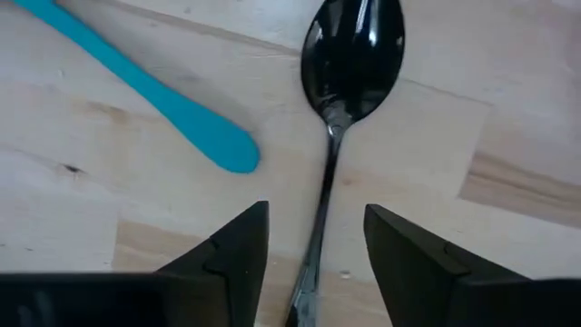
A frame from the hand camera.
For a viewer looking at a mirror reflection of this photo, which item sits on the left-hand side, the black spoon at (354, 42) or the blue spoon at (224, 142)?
the black spoon
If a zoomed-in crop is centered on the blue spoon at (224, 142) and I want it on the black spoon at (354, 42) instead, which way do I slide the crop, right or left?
right
